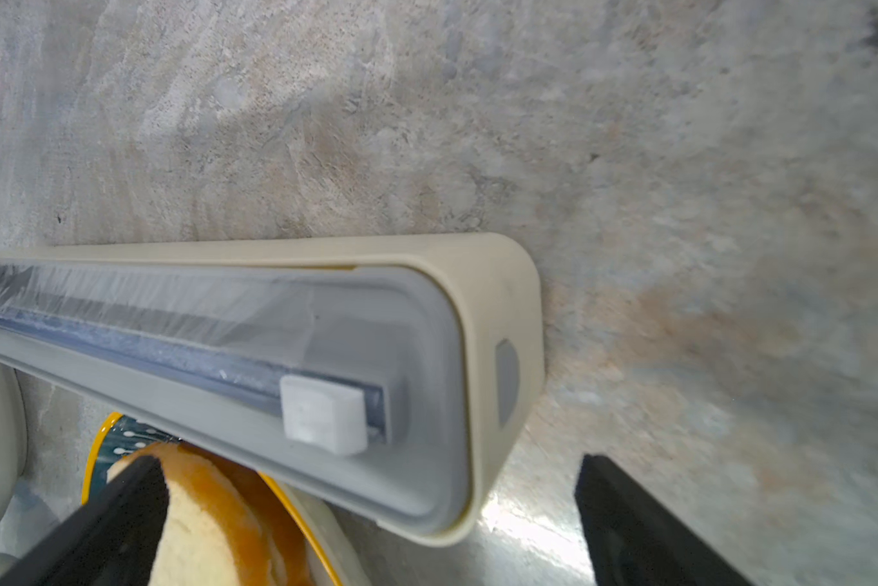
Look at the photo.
Are my fingertips within 30 mm of the plate at (335, 557)?
A) No
B) Yes
A) No
Are my fingertips within 30 mm of the plastic wrap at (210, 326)?
A) Yes
B) No
B) No
